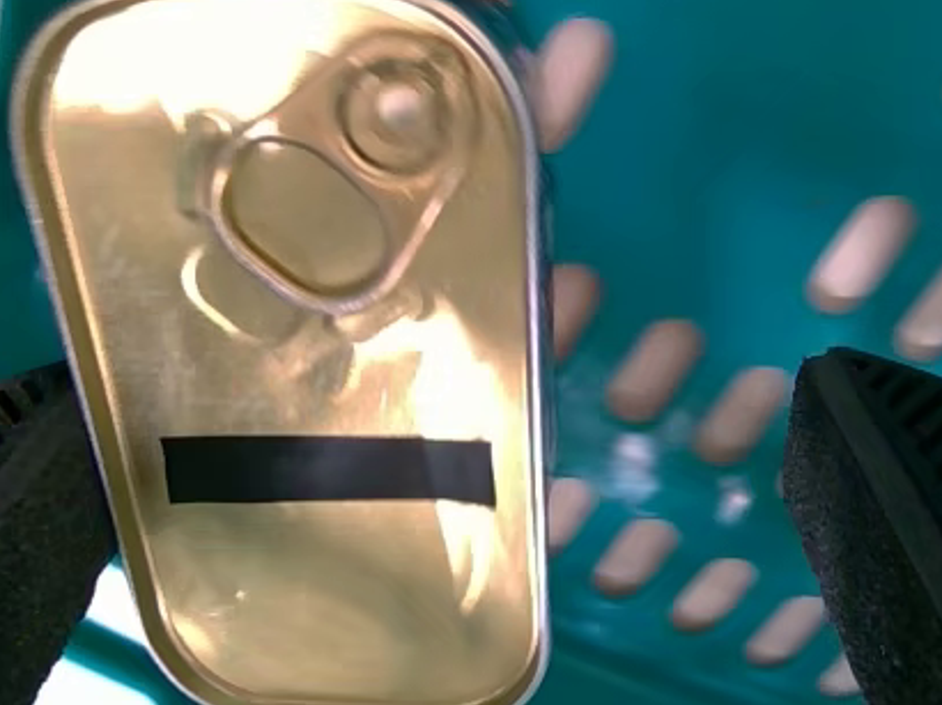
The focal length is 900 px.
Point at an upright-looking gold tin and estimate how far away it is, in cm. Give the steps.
Pixel: (297, 361)
Edge pixels: (70, 360), (543, 354)
Apparent size = √((543 − 70)² + (360 − 354)²) = 473 px
True size ≈ 5.1 cm
Depth = focal length × true size ÷ apparent size = 900 × 5.1 ÷ 473 = 9.7 cm
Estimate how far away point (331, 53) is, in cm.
8.6
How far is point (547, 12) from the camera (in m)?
0.134
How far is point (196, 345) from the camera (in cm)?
9.5
